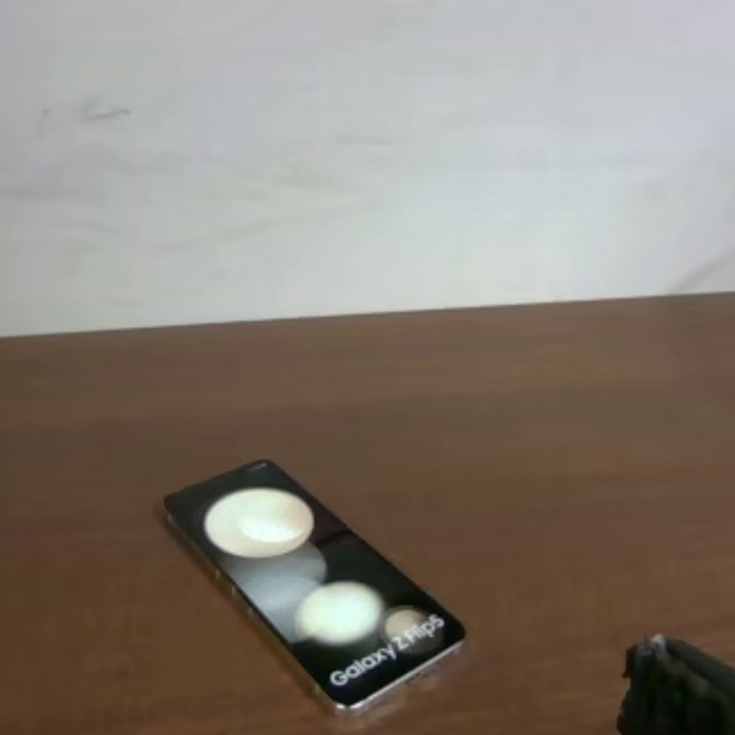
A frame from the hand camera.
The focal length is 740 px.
fingers to the phone located at (315, 585) forward along the tool axis (mm):
202
